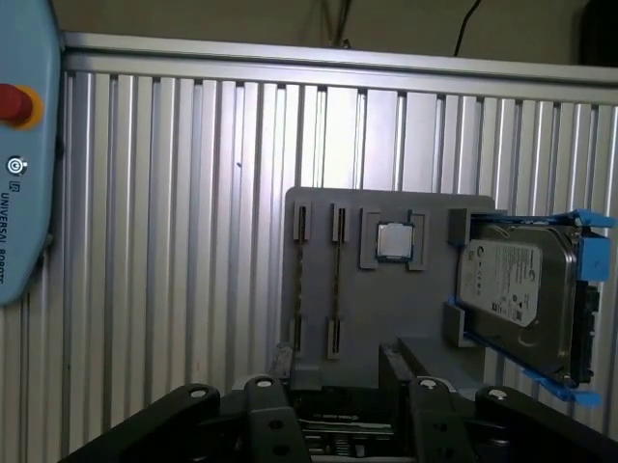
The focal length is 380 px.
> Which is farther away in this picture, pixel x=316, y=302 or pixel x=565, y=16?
pixel x=565, y=16
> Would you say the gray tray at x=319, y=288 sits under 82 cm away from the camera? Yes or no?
yes
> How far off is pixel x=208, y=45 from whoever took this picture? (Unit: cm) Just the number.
36.0
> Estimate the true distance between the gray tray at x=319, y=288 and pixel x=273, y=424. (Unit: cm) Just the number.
28.5
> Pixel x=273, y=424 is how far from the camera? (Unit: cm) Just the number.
8.7
